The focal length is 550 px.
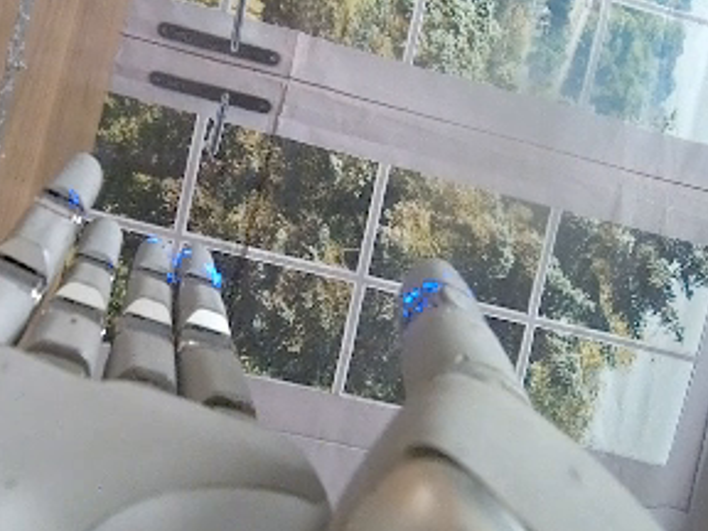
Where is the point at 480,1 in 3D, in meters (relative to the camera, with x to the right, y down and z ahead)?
(0.123, -0.254, 0.611)

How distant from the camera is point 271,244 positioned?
1.831 ft

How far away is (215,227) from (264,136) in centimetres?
9.9

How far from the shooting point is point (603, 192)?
2.184 feet

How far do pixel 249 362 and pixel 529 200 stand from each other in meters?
0.338

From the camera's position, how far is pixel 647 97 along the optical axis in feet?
2.204

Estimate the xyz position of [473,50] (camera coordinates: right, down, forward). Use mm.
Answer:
(116, -207, 612)

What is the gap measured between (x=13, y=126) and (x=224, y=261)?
28.3 centimetres

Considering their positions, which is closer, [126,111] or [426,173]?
[126,111]

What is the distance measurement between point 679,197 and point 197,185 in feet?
1.712

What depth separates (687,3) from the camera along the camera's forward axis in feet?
2.220

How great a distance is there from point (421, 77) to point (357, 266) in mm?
193

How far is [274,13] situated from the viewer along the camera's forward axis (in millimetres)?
546

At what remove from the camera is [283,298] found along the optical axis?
56.5cm

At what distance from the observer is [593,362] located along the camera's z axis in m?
0.678

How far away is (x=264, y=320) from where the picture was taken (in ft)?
1.839

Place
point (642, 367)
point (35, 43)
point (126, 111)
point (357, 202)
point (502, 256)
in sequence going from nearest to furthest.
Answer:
point (35, 43)
point (126, 111)
point (357, 202)
point (502, 256)
point (642, 367)

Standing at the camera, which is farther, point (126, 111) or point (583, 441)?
point (583, 441)

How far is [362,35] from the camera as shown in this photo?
0.576m

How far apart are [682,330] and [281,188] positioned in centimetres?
46.8

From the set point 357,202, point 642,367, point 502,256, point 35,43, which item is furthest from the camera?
point 642,367

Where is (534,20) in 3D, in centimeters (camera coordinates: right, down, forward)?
(17.9, -23.7, 62.8)
